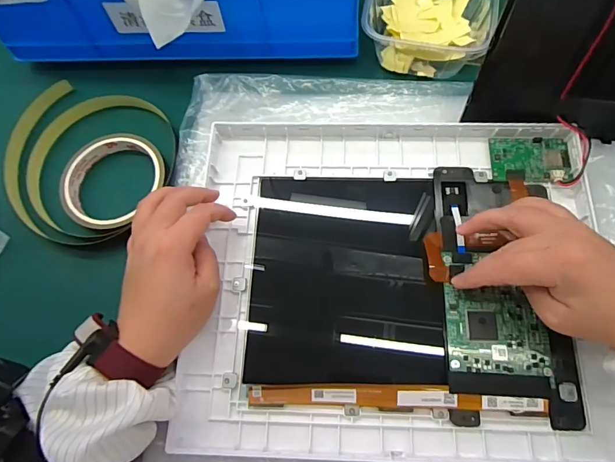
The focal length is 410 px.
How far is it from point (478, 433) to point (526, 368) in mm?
55

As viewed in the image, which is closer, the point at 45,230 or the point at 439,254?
the point at 439,254

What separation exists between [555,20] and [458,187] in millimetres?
128

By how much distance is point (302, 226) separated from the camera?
1101 millimetres

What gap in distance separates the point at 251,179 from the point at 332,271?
81.8 cm

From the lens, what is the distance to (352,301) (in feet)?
3.89

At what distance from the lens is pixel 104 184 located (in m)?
0.39

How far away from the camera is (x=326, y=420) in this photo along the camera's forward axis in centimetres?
27.8

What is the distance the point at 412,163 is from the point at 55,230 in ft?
1.01

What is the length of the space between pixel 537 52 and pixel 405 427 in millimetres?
276

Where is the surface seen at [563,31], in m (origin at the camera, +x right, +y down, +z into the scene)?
(0.173, -0.134, 0.269)

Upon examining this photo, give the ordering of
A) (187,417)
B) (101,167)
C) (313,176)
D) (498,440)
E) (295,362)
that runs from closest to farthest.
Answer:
1. (498,440)
2. (187,417)
3. (313,176)
4. (101,167)
5. (295,362)

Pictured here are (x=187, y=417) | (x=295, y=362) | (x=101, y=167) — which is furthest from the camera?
(x=295, y=362)

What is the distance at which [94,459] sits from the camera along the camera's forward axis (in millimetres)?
221

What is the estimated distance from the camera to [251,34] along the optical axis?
37.8cm

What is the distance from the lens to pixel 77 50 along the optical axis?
40.0 centimetres

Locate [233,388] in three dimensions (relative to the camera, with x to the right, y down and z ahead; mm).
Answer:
(-52, 111, 289)

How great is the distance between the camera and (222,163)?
1.177ft

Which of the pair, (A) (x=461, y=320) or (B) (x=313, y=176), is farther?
(B) (x=313, y=176)

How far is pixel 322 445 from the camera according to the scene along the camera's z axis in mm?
272

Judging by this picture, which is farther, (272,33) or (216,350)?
(272,33)

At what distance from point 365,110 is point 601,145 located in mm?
201

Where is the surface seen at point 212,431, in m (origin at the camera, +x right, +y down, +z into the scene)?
(-0.066, 0.139, 0.283)
